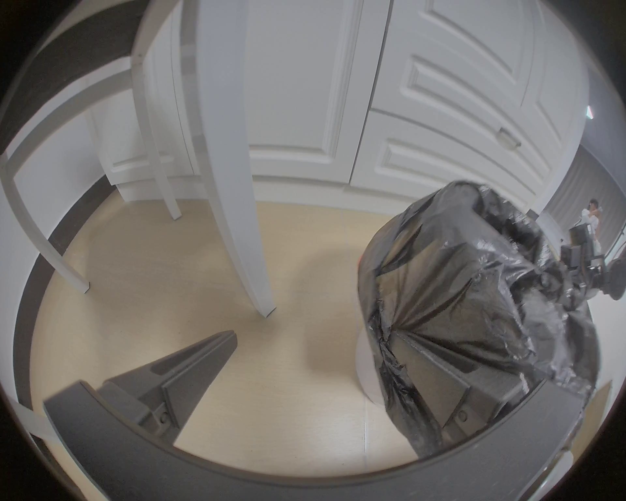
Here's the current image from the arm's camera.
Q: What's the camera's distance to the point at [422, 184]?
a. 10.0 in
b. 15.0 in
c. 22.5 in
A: b
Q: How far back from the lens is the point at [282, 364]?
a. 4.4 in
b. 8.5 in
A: b
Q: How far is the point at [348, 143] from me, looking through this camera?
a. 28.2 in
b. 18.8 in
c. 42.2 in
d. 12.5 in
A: d
